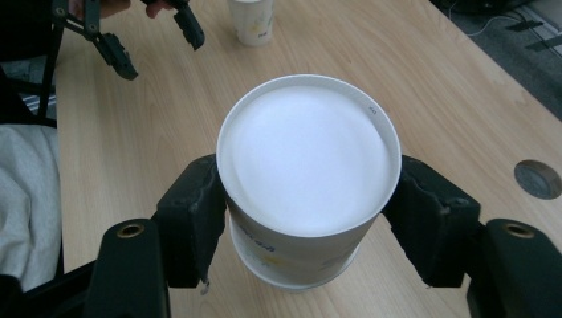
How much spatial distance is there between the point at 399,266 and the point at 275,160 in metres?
0.256

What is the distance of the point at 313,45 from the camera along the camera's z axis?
0.436 m

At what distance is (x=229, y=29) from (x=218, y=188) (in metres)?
0.434

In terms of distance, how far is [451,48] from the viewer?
0.425 meters

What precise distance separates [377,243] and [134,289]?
284 millimetres

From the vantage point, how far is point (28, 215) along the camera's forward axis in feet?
1.047

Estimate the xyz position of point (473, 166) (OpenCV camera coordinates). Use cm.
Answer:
(22.6, 0.9, 33.5)

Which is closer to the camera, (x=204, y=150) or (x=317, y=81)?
(x=317, y=81)

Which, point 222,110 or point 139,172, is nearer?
point 139,172

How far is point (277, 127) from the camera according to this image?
0.305 ft

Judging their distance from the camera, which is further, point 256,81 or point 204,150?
point 256,81

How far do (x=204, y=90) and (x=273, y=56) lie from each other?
0.375ft

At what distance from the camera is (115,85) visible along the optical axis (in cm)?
41.0

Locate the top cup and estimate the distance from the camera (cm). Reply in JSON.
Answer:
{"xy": [308, 170], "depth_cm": 8.6}

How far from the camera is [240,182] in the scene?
84 millimetres

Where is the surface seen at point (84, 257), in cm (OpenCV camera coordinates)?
(-20.6, 10.4, 29.9)

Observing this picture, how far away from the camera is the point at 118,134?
1.217 ft

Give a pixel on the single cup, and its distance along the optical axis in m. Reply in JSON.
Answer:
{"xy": [252, 20], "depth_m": 0.392}

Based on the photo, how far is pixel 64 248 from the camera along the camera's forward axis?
0.305 meters
